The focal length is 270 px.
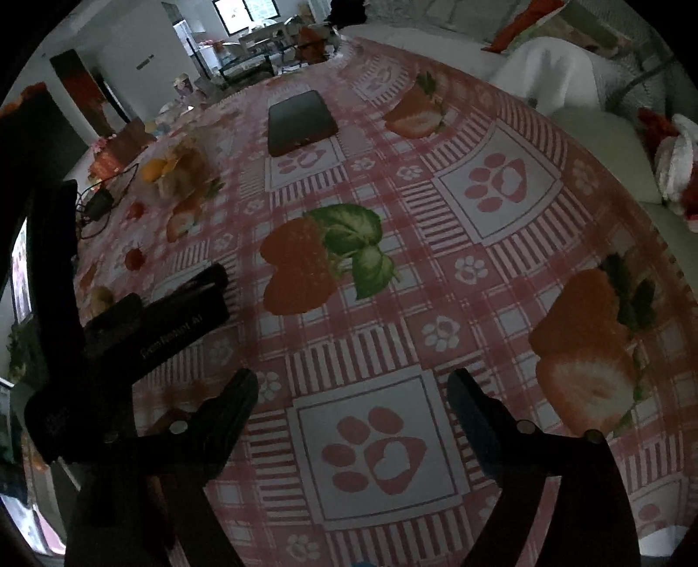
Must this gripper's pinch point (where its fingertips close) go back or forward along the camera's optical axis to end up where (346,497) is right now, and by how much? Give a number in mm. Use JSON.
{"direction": "back", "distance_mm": 27}

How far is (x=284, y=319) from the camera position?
0.499 feet

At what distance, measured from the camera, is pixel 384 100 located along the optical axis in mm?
242

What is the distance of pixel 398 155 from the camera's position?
0.195 meters

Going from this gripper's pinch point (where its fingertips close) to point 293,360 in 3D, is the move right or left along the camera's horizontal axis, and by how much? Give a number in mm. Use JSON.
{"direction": "left", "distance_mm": 32}

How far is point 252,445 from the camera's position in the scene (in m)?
0.122

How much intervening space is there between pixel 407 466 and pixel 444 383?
0.141ft

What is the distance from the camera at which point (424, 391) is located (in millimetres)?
118

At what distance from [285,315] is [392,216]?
91 mm

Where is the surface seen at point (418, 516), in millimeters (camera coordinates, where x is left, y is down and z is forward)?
(-30, 99, 90)

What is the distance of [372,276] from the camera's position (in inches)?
5.94

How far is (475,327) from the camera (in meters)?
0.124

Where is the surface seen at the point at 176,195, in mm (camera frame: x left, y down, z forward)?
(200, -118, 245)

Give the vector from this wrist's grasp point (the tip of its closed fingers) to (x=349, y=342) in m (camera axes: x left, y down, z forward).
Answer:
(0.003, -0.014, 0.008)

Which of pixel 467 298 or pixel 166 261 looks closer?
pixel 467 298

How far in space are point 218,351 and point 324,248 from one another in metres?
0.094

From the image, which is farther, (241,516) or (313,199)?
(313,199)

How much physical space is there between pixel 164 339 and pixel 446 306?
135 mm

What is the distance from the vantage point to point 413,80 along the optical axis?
20.8 cm

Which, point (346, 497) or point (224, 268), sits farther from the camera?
point (224, 268)

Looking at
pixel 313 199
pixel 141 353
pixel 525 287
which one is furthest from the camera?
pixel 313 199

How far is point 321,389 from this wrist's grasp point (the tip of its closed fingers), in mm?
19

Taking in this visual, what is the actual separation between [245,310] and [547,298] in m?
0.176

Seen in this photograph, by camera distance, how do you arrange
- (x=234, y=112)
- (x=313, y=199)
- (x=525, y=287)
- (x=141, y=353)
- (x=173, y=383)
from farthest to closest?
(x=234, y=112) → (x=313, y=199) → (x=173, y=383) → (x=525, y=287) → (x=141, y=353)

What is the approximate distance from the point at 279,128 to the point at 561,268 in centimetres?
29.9

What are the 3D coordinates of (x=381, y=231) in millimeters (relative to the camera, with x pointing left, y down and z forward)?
(-19, -42, 164)

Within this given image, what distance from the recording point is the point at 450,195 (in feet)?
0.533
